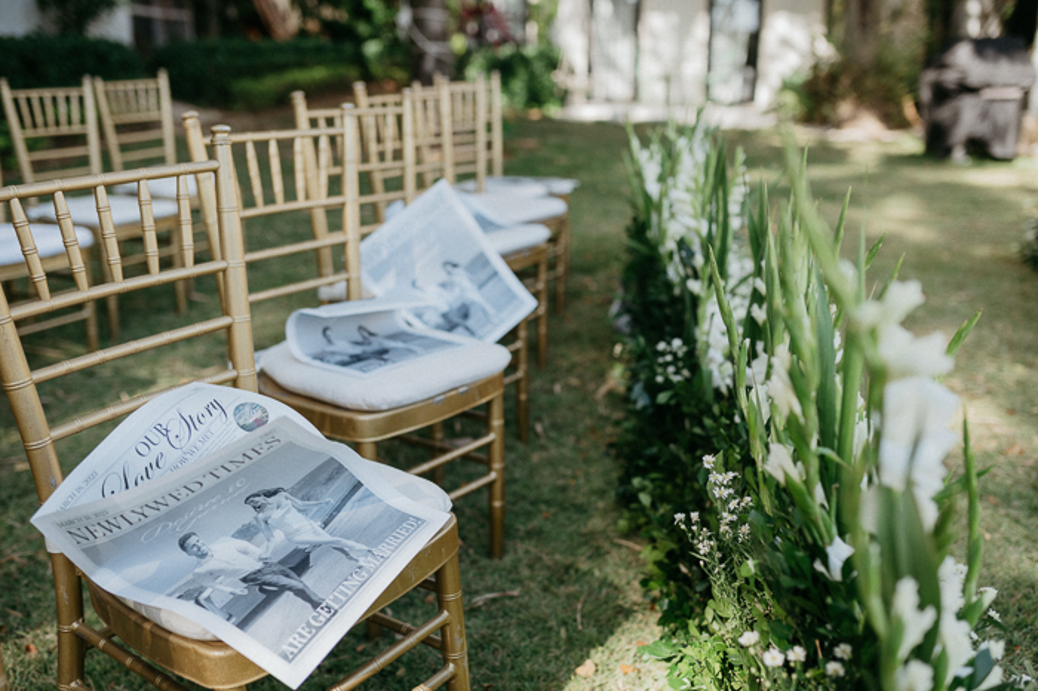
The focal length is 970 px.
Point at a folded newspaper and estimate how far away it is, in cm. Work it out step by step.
Position in the image: (237, 524)
Endpoints: (60, 485), (407, 562)
Apparent size = sqrt((407 - 60)^2 + (562 - 485)^2) = 355 px
Actual size: about 36.8 cm
Depth = focal length * actual size / apparent size = 970 * 36.8 / 355 = 100.6 cm
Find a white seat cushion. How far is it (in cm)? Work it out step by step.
Position in the image: (389, 473)
Endpoints: (160, 625), (433, 482)
Apparent size = sqrt((433 - 160)^2 + (625 - 482)^2) = 308 px
Actual size: about 34.3 cm
Depth = focal length * actual size / apparent size = 970 * 34.3 / 308 = 108.0 cm
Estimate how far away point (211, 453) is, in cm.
103.9
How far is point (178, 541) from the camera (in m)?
1.001
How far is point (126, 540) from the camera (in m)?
0.998
